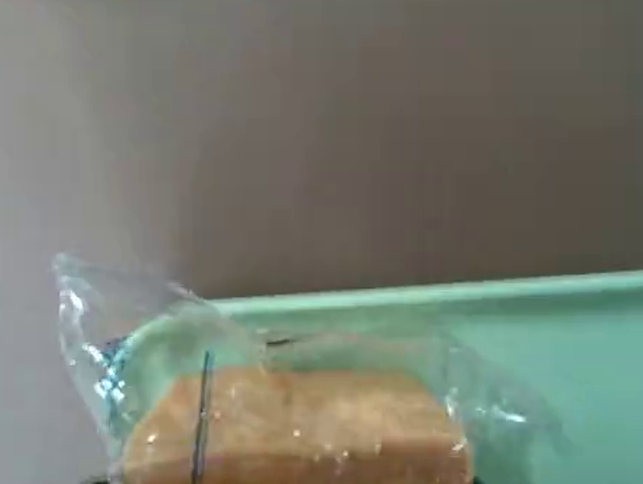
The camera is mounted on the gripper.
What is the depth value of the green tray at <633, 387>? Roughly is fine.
14 cm, roughly.
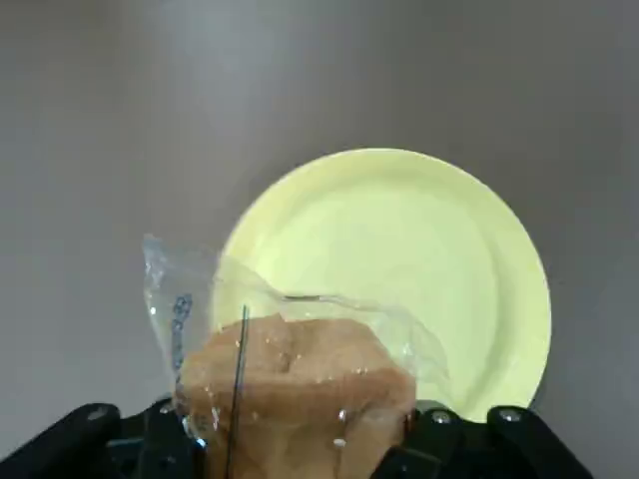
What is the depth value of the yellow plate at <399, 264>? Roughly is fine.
23 cm, roughly.
